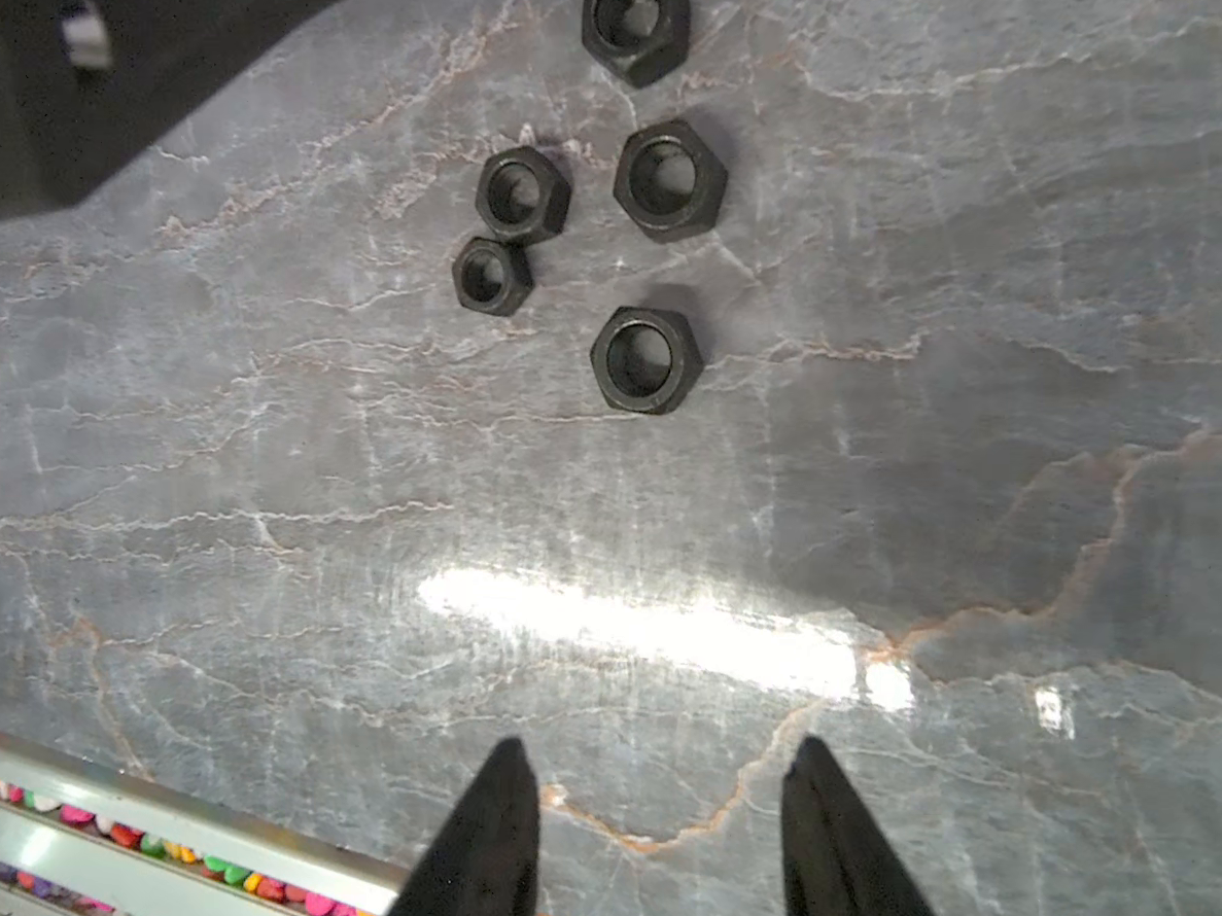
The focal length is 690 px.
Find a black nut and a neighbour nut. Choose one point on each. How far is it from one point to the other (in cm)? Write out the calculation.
Black nut: pixel (643, 348), depth ≈ 17.3 cm
Neighbour nut: pixel (520, 189), depth ≈ 18.2 cm
Offset in the image plane ≈ 5.1 cm
Depth offset = 18.2 - 17.3 = 0.9 cm
Straight-line distance = √(offset in the image plane² + depth offset²) = √(5.1² + 0.9²) = 5.2 cm
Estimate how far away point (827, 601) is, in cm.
16.5
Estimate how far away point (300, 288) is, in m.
0.204
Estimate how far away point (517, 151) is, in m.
0.174
